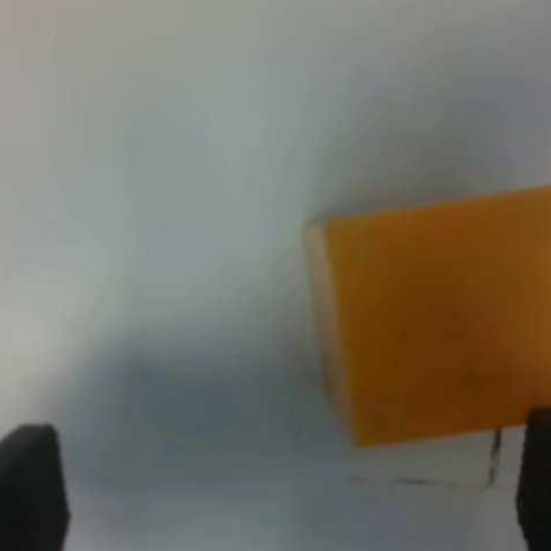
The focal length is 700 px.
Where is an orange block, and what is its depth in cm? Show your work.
Position in the image: (447, 307)
Edges: (432, 207), (465, 430)
Size in pixels = sqrt((465 - 432)^2 + (430 - 207)^2) = 225 px
Actual size ≈ 3.8 cm
Distance from the camera = focal length * actual size / size in pixels = 700 * 3.8 / 225 = 11.8 cm
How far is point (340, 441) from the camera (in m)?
0.158
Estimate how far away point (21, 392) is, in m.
0.155
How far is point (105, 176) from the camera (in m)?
0.153
